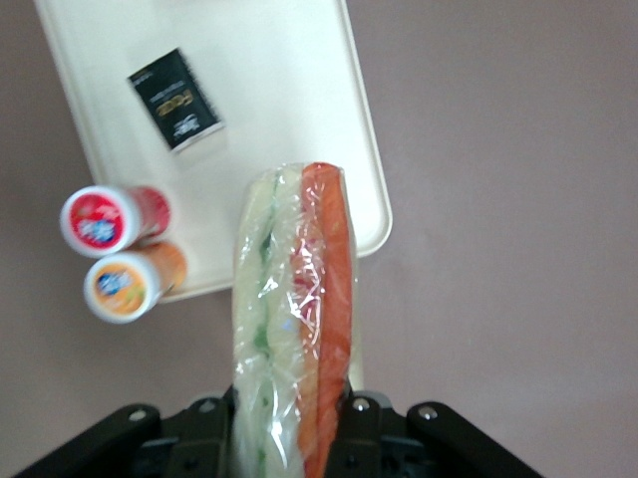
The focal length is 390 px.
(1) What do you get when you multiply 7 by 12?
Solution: Multiplying 7 by 12 gives 84.
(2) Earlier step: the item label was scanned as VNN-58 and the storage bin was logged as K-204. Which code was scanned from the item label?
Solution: The item label was scanned as VNN-58.
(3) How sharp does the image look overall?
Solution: It looks slightly soft and blurry.
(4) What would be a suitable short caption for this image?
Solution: Gripper holding a wrapped sandwich
(5) Given point (467,459) and point (415,18), return the one farther from the camera.
Solution: Looks like point (415,18).
(6) Please report the distance between the lens and the tray at (290,90).
Solution: Maybe 35.8 cm.
(7) Tell me the distance from the viewpoint to point (287,57).
Solution: Close to 35.3 cm.
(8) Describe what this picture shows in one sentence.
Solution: A black gripper holds a plastic-wrapped sandwich near a white tray with a small dark packet on it and two small containers with red and orange lids beside each other at its edge.
